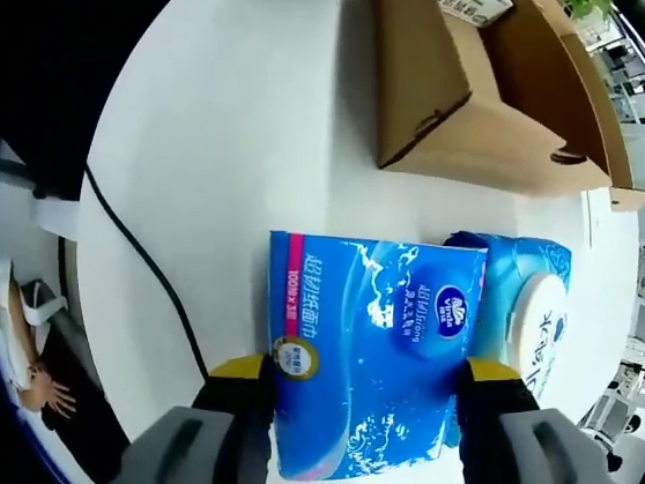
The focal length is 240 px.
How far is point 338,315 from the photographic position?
0.079m

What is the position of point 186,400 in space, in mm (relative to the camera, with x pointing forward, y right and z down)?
(129, -103, 111)

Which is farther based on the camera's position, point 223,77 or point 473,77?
point 223,77

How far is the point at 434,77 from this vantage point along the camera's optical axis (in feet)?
0.248

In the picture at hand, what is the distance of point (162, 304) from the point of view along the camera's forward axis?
0.425 ft

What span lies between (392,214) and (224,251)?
10.4 cm

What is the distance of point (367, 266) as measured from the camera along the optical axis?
0.258 ft

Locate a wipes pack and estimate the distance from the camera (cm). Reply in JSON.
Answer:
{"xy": [534, 315], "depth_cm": 8.6}

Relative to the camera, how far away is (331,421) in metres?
0.077

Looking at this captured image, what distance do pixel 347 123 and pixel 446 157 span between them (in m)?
0.068

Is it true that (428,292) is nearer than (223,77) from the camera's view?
Yes

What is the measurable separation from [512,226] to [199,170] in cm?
23.8

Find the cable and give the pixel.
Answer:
(145,255)

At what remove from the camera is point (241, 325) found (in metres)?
0.135

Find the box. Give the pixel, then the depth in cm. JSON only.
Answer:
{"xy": [476, 96], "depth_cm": 5.6}

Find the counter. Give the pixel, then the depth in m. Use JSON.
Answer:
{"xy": [234, 142], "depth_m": 0.136}

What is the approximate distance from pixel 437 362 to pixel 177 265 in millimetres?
148

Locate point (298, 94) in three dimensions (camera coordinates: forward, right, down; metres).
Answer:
(0.141, -0.019, -0.098)

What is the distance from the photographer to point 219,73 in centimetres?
13.5

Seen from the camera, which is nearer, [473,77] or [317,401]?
[473,77]

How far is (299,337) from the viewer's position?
0.261 ft
